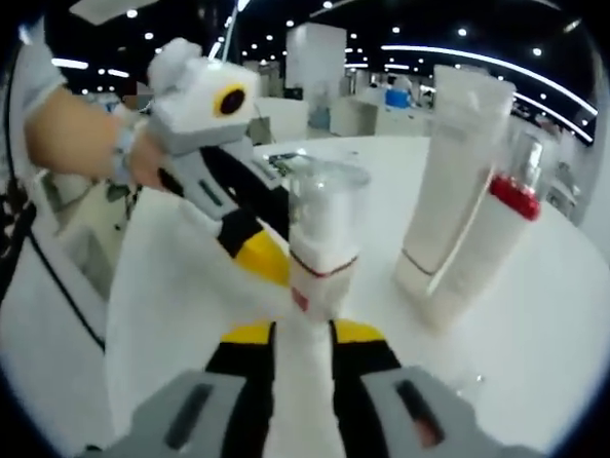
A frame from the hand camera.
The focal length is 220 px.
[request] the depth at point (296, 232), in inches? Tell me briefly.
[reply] The camera's distance to point (296, 232) comes out to 3.9 in.
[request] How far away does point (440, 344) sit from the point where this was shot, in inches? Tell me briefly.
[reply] From the lens, point (440, 344) is about 5.4 in away.
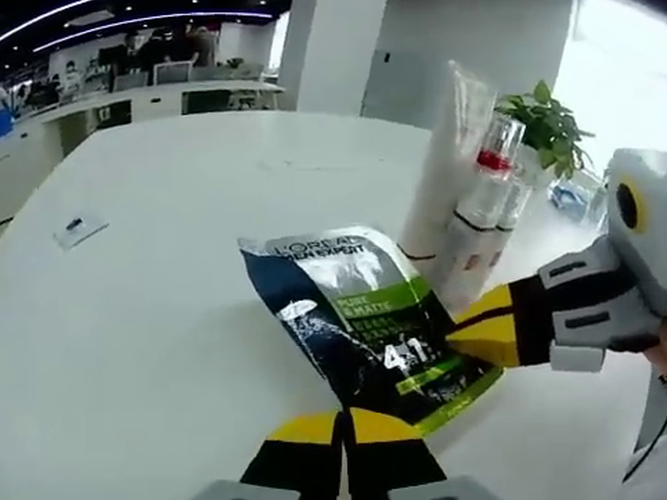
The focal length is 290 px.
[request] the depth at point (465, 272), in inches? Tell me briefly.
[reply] The camera's distance to point (465, 272) comes out to 8.4 in.
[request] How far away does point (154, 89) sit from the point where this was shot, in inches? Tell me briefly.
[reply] From the lens, point (154, 89) is about 76.6 in away.
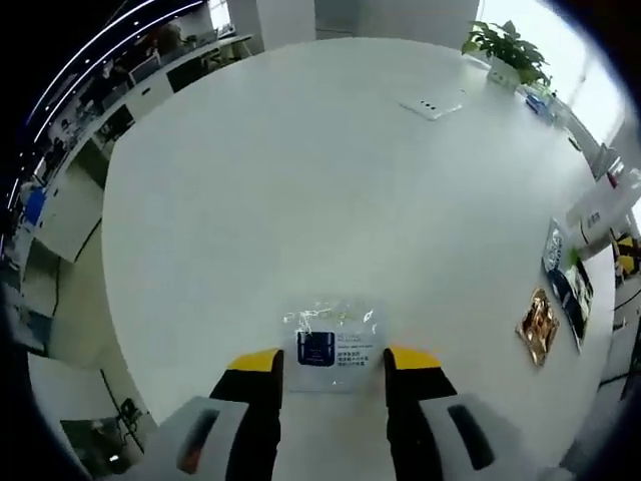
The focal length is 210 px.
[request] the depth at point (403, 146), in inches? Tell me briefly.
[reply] The camera's distance to point (403, 146) comes out to 7.6 in.
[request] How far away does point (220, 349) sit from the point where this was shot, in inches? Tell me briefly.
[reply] From the lens, point (220, 349) is about 4.7 in away.
